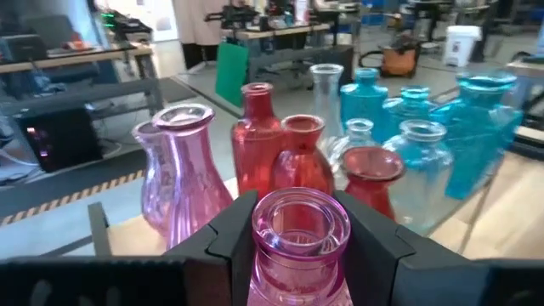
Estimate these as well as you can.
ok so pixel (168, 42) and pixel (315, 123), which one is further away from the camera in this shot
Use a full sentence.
Of pixel (168, 42) and pixel (315, 123), the one with the larger depth is pixel (168, 42).
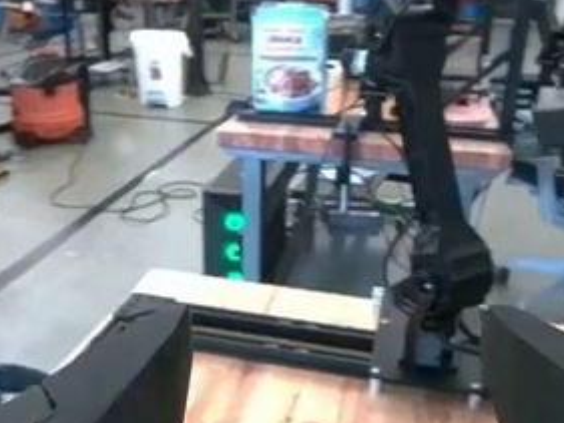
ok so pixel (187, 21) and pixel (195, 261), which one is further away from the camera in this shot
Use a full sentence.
Of pixel (187, 21) and pixel (195, 261), the one with the larger depth is pixel (187, 21).
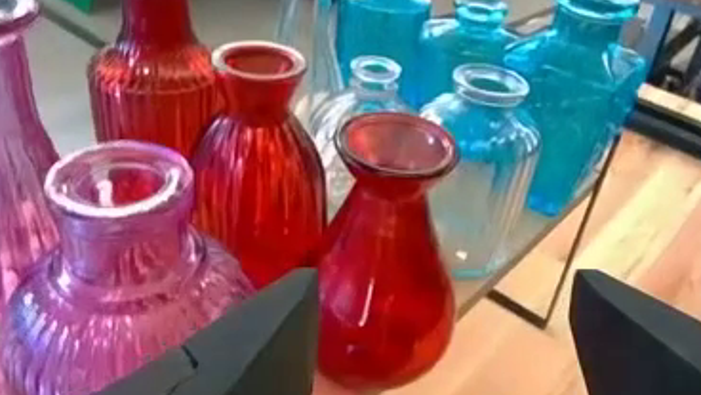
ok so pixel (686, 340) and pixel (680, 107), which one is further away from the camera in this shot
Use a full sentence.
Of pixel (686, 340) and pixel (680, 107), the one with the larger depth is pixel (680, 107).
